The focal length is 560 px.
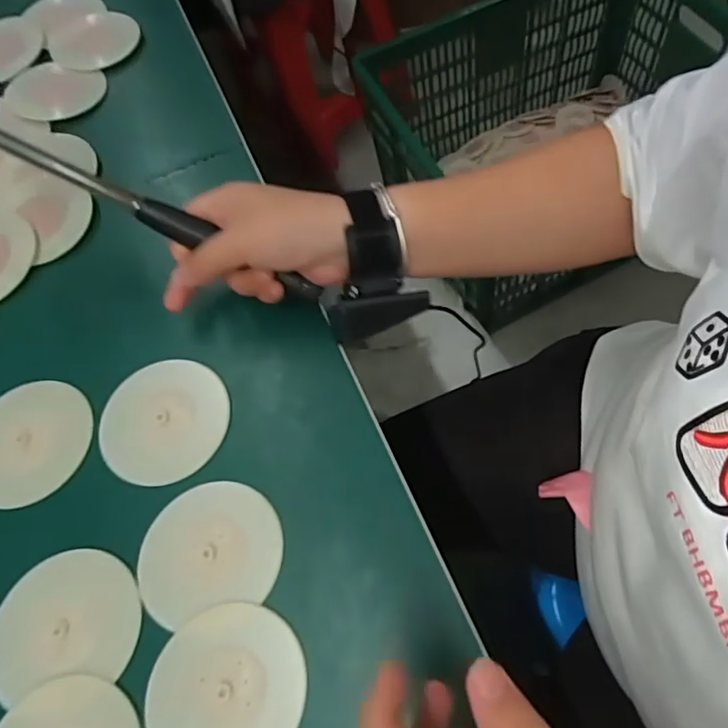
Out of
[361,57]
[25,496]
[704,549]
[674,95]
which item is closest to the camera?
[704,549]

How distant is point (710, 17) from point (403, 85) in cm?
60.7

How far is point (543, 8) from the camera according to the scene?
105.4 centimetres

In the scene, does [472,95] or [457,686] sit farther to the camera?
[472,95]

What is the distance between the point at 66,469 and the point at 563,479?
36.6cm

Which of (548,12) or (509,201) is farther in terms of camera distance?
(548,12)

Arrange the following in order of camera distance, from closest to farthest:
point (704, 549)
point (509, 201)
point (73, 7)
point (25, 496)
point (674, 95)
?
point (704, 549) < point (674, 95) < point (509, 201) < point (25, 496) < point (73, 7)

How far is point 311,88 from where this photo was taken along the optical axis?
1.249m

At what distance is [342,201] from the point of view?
37.1 cm

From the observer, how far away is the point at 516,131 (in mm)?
1216

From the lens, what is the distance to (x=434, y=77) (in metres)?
1.104

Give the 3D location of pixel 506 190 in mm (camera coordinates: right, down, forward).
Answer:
(100, -121, 371)

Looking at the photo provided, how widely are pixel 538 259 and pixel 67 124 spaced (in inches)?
17.94

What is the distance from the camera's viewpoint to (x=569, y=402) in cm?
50.9

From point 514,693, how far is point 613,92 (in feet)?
4.435

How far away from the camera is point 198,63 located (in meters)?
0.551

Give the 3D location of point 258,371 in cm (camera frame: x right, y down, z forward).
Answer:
(-7.3, 0.4, 42.4)

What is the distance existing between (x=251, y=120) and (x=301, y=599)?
51.11 inches

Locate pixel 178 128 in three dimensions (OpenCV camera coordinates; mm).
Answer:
(-168, -221, 537)

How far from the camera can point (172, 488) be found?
39.4 centimetres

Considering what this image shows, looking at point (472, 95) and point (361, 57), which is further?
point (472, 95)

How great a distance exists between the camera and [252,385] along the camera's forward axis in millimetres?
421

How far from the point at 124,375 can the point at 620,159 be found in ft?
1.242
